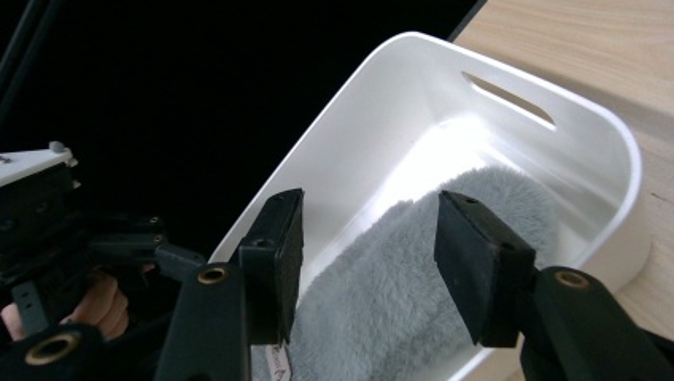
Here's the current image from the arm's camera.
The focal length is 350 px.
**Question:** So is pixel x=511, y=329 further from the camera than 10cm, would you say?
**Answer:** Nope.

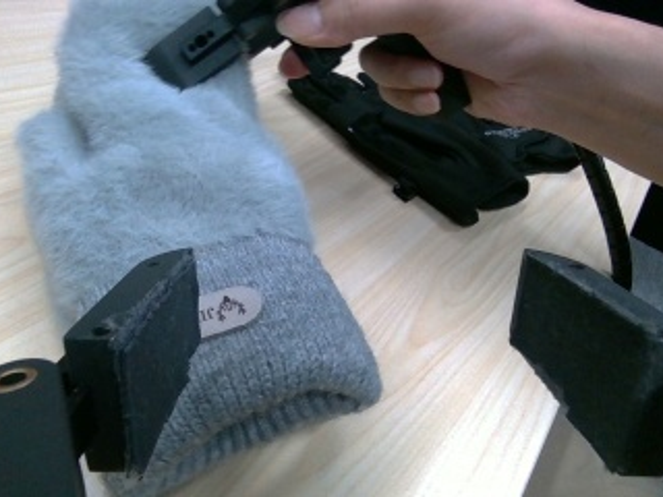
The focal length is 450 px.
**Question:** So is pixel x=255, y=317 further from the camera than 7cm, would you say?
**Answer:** Yep.

